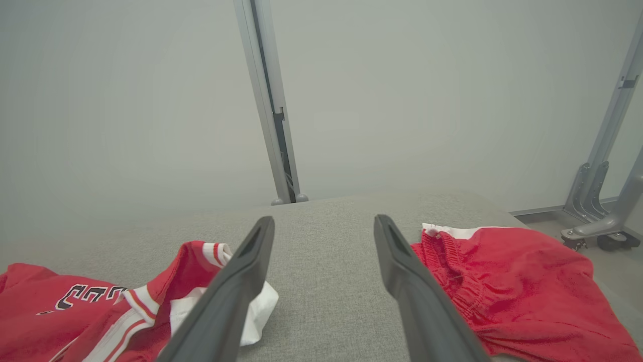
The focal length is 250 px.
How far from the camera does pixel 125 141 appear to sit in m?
0.650

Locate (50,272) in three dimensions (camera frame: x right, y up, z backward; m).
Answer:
(-0.353, -0.093, -0.308)

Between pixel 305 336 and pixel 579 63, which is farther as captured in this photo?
pixel 579 63

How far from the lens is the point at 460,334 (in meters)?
0.058

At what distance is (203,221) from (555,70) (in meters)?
0.959

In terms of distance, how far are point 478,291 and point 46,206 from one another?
1084 millimetres

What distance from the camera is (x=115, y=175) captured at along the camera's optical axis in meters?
0.690

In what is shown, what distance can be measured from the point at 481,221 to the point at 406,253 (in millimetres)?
347

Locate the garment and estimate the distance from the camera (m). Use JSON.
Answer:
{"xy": [101, 307], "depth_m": 0.220}

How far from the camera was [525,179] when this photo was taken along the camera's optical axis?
0.800 metres

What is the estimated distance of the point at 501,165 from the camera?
2.530 feet

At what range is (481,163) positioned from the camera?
0.764m

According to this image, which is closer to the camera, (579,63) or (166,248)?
(166,248)

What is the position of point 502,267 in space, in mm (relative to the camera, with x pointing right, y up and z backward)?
(171, -62, -228)

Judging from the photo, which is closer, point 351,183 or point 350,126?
point 350,126

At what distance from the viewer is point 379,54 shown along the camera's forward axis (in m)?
0.610

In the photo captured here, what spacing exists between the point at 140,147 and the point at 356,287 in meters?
0.701

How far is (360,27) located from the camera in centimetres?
58.1
